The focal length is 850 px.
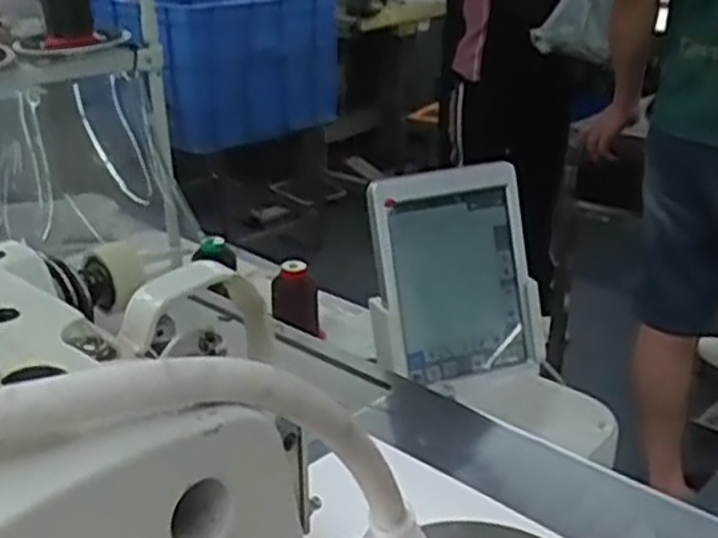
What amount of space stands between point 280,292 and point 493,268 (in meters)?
0.257

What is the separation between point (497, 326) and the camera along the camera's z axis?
799 mm

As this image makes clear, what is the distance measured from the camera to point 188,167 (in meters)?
2.555

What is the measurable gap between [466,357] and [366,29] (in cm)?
208.4

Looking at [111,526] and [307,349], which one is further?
[307,349]

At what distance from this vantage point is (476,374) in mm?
785

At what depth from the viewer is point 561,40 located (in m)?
1.886

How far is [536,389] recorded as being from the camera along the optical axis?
812 millimetres

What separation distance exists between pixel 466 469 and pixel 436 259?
24.6 centimetres

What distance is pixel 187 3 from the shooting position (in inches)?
86.90

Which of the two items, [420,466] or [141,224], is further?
[141,224]

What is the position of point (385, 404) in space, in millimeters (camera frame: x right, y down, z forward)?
(19, 99, 620)

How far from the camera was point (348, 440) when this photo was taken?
182 millimetres

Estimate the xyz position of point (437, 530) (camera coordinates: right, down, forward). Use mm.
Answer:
(46, 153, 497)

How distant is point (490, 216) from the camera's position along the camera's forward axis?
2.532 feet

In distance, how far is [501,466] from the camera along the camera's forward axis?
0.558 m

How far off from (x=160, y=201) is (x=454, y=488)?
64.1 centimetres

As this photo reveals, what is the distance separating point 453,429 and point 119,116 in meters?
0.595

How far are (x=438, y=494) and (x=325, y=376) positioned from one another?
18.4 centimetres

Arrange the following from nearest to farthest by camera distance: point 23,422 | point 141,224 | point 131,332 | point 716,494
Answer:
1. point 23,422
2. point 131,332
3. point 716,494
4. point 141,224

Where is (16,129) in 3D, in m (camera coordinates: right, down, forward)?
(-0.353, -0.144, 0.871)

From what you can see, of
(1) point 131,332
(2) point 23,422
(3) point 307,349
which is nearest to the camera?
(2) point 23,422

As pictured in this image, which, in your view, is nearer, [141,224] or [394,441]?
[394,441]
